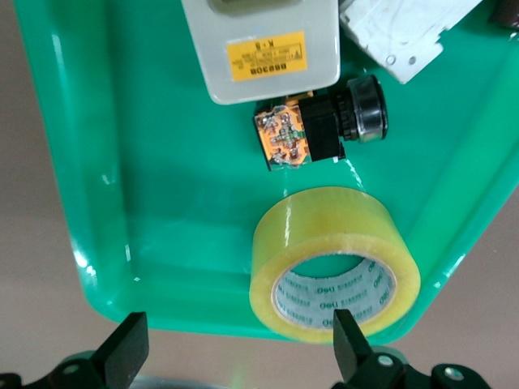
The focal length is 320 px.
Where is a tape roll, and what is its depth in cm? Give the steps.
Location: (332, 220)
Edges: (252, 265), (415, 265)
Size in pixels = 415 − 252 = 163 px
Actual size ≈ 10.1 cm
Distance from the camera = focal length × actual size / size in pixels = 320 × 10.1 / 163 = 19.8 cm
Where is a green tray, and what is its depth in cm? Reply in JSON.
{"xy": [168, 188], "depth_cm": 21.4}
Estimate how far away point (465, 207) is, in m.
0.207
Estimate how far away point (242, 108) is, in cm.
18.2
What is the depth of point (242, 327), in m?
0.263
